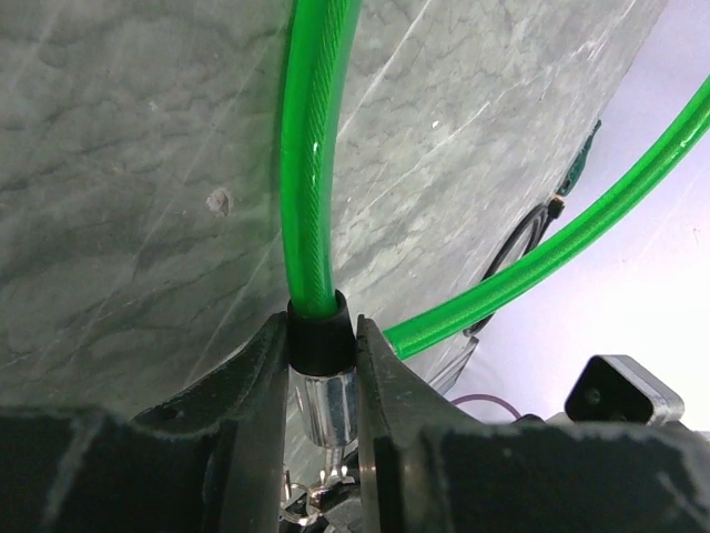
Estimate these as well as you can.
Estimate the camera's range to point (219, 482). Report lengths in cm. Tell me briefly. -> Maybe 6.4cm.
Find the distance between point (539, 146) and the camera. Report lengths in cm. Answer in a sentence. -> It's roughly 33.3cm from the lens.
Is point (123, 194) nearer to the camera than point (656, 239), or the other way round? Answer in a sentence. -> Pretty sure it's point (123, 194).
